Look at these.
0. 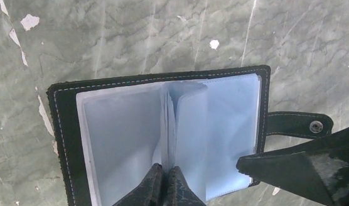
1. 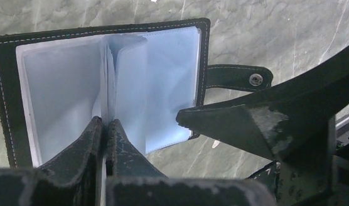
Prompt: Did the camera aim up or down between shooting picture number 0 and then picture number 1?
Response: Down

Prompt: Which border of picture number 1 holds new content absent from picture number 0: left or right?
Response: Right

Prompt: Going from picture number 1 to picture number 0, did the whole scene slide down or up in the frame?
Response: Down

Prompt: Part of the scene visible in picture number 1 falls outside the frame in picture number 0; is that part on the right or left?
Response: Right

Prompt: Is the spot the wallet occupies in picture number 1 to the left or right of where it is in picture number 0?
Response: Left

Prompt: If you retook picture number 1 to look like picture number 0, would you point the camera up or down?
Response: Up

